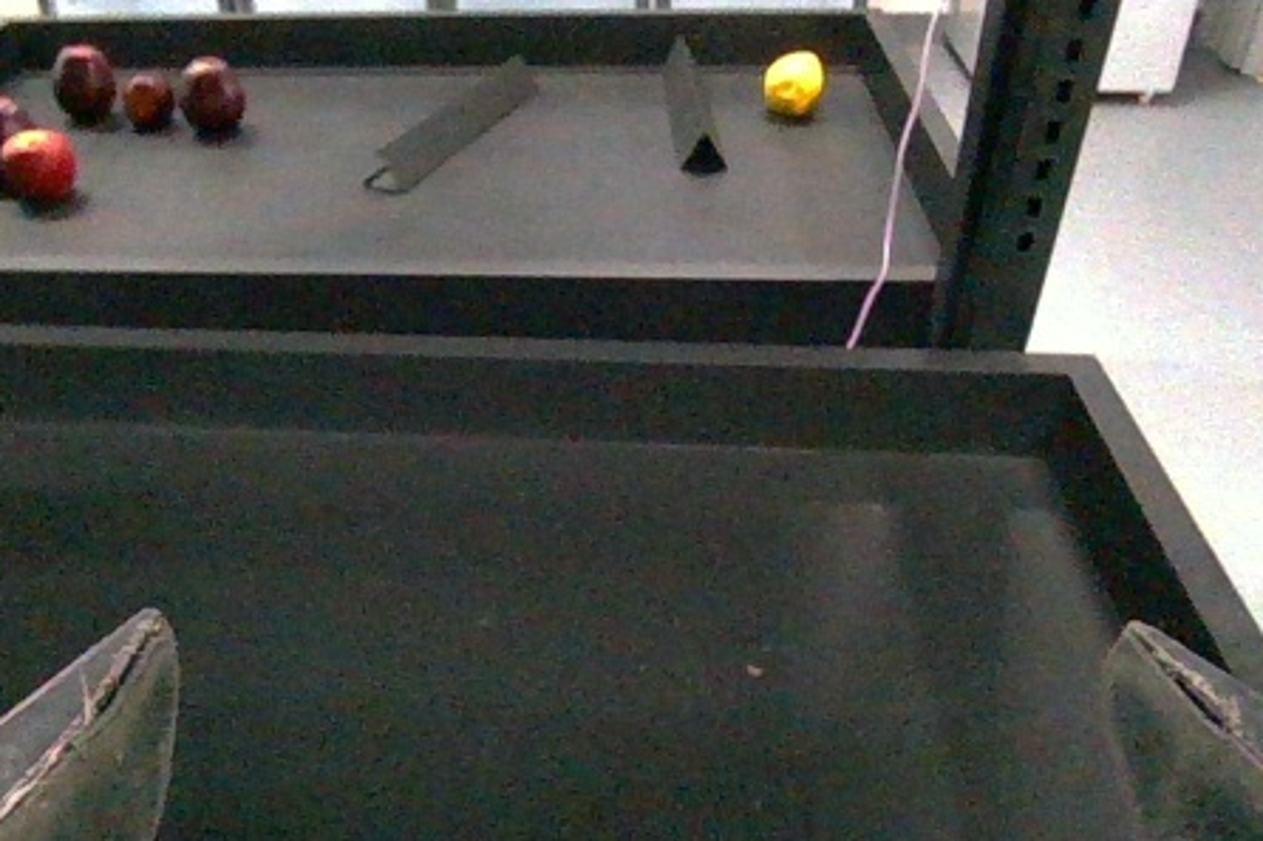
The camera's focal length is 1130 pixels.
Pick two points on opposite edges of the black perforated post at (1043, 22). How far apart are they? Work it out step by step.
Physical size: about 7.2 cm
Edges: (990, 7), (1109, 41)
Size in pixels = sqrt((1109 - 990)^2 + (41 - 7)^2) = 124 px
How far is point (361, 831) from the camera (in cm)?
55.6
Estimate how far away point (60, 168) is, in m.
1.20
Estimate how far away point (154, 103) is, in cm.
137.2
